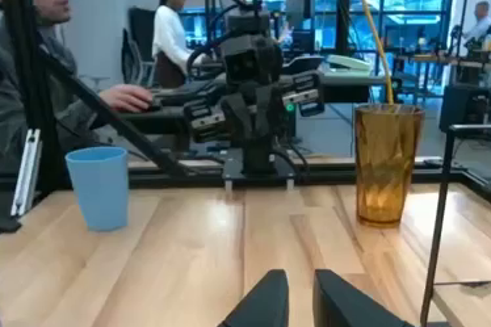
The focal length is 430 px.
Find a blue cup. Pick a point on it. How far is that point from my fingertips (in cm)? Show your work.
Where the fingertips would meet: pixel (305, 284), depth: about 10.9 cm
Blue cup: pixel (97, 164), depth: about 53.8 cm
Ahead = object depth - fingertip depth = 53.8 - 10.9 = 42.9 cm
Right of the fingertips: about -22.2 cm
Down from the fingertips: about -7.9 cm
Distance = sqrt(ahead^2 + right^2 + down^2) = sqrt(42.9^2 + (-22.2)^2 + (-7.9)^2) = 48.9 cm
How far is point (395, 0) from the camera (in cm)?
433.0
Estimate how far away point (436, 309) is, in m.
0.389
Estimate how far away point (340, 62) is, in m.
1.193
